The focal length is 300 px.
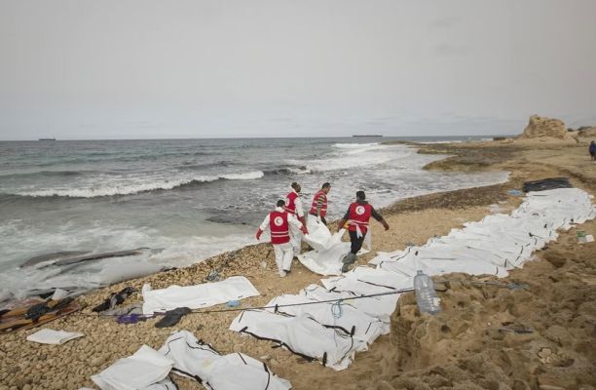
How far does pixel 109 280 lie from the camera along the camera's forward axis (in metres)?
7.34

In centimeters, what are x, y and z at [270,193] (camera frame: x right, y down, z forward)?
(-169, -9, 1847)

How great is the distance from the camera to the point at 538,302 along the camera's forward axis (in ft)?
11.8

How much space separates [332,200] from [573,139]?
156 ft

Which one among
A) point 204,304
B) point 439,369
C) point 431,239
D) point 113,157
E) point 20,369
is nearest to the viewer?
point 439,369

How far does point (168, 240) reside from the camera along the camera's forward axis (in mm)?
9992

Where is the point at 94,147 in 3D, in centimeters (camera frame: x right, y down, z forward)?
(-4499, -1047, 6738)

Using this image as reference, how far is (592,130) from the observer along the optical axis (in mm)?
52312

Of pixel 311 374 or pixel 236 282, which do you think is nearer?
pixel 311 374

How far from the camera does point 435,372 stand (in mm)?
2578

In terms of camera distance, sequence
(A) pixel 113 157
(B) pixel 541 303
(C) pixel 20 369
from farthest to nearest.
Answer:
(A) pixel 113 157 > (C) pixel 20 369 > (B) pixel 541 303

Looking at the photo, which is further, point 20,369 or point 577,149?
point 577,149

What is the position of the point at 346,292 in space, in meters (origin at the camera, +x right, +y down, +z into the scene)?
(0.87, 1.78, 5.52)

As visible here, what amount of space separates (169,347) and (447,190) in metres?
16.5

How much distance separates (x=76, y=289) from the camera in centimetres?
691

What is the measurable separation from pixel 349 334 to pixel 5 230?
13.4 m

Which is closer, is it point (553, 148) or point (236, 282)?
point (236, 282)

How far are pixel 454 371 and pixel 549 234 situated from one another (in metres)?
7.17

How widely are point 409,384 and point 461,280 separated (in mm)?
2246

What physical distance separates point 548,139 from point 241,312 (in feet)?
180

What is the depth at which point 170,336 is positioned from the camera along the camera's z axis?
4.55 m

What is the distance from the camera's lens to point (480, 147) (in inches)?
1742

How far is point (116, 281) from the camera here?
731 centimetres
